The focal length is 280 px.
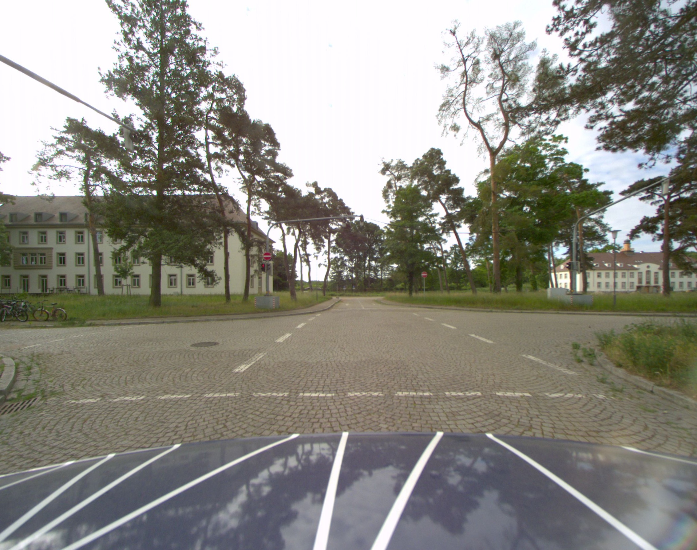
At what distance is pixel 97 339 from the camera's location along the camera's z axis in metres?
9.53

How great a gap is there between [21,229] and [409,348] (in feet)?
215

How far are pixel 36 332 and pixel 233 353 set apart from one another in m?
10.8

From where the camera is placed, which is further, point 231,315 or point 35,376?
point 231,315

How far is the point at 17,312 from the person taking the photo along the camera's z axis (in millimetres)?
13715

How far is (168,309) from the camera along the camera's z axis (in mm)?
18012

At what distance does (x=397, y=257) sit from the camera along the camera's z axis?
111 feet

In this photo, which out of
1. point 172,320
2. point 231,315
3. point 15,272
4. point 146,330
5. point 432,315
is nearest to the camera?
point 146,330

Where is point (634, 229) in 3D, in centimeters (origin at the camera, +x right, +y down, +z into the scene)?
(3010, -468, 3012)

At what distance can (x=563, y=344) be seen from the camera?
28.0ft

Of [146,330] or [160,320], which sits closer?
[146,330]

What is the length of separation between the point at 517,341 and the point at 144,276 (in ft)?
168

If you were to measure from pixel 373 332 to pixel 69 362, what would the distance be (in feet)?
28.7

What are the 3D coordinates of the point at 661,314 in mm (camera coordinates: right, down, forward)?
(19758, 2542, 17693)

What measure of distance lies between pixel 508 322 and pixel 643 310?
11.7m

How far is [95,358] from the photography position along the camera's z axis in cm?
701

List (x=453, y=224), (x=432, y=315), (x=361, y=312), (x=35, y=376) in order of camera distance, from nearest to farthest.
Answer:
(x=35, y=376)
(x=432, y=315)
(x=361, y=312)
(x=453, y=224)

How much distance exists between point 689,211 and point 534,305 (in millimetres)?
18736

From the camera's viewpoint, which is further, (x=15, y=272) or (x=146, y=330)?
(x=15, y=272)

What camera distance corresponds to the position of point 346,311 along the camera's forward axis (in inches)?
865

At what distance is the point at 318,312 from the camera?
2105cm

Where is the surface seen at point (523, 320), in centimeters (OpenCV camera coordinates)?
(941, 248, 1498)

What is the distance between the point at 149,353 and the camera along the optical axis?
7.41 meters
